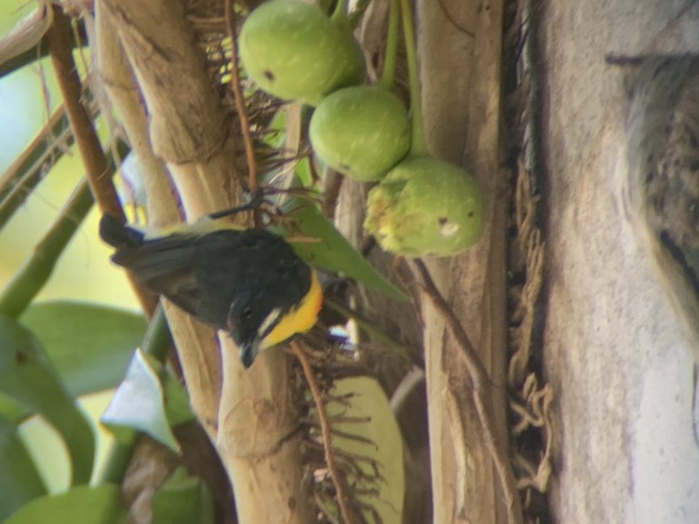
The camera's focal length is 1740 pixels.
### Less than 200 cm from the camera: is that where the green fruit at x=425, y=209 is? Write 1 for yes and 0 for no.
1

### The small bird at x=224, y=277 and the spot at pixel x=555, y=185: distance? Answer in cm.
16.4

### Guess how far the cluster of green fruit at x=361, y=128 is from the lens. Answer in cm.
77.6

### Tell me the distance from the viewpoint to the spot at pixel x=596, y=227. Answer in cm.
77.9

